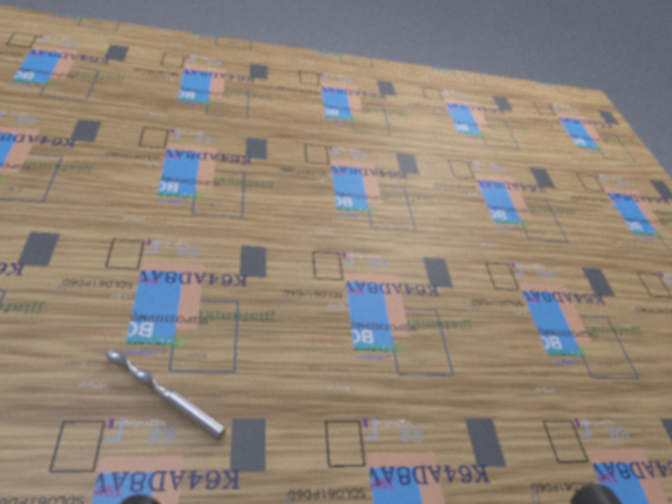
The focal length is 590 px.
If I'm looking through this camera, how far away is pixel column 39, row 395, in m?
0.412
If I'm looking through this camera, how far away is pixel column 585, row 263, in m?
0.613
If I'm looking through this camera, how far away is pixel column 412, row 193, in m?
0.647
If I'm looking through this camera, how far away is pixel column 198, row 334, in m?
0.468
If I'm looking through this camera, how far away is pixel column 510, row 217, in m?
0.648
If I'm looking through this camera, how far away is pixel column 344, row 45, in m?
2.368
